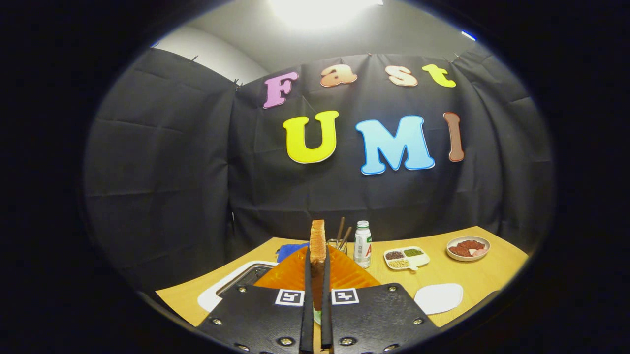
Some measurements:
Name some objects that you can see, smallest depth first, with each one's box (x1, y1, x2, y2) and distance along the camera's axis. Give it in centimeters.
- white divided plate: [383, 246, 430, 270], 43.2 cm
- white bottle: [354, 221, 372, 268], 47.3 cm
- blue cloth: [276, 242, 309, 263], 53.7 cm
- blue letter M: [356, 116, 435, 175], 67.3 cm
- yellow letter U: [283, 111, 339, 164], 85.3 cm
- pink letter F: [263, 72, 298, 109], 92.7 cm

